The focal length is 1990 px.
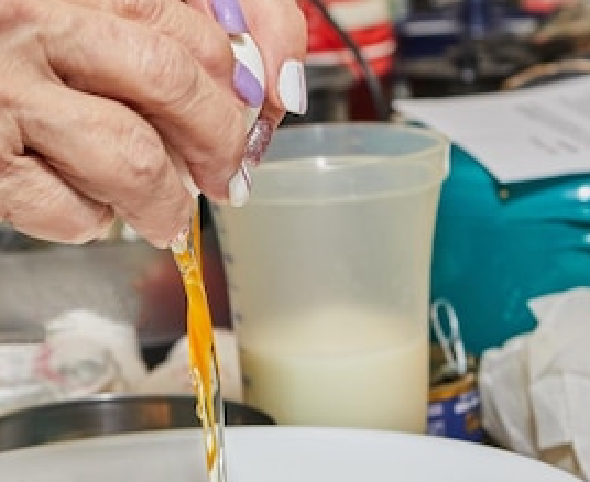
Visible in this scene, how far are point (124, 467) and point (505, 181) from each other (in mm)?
335

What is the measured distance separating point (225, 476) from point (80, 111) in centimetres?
27

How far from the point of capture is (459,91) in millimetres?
1450

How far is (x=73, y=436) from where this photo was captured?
1059 mm

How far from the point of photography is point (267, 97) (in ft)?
2.59

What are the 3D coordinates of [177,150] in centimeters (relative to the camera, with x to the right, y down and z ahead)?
(-4, -3, 72)

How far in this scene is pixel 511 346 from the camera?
1089mm

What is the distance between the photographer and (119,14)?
693mm

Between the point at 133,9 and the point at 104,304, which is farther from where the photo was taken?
the point at 104,304

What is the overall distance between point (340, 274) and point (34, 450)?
21cm

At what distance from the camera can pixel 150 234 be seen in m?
0.74

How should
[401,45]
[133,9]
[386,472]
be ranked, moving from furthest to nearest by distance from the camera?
[401,45]
[386,472]
[133,9]

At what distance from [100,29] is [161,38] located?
23 millimetres

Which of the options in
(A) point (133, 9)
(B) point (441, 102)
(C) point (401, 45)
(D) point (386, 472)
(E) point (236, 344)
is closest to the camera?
(A) point (133, 9)

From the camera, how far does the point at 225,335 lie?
127 cm

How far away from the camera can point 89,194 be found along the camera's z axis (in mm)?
701

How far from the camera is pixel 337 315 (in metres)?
1.05

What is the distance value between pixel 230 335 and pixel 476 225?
193mm

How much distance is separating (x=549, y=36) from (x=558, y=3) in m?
0.33

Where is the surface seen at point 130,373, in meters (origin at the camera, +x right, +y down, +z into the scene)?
(-0.10, 0.08, 1.25)

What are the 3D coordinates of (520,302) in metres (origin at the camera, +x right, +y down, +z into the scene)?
(0.13, 0.04, 1.17)

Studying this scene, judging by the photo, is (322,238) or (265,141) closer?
(265,141)
